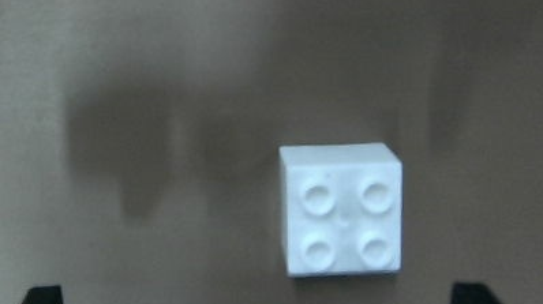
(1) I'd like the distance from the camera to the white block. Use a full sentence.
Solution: Seen from the camera, the white block lies at a depth of 17.1 centimetres.
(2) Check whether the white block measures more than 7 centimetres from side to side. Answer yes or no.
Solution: no
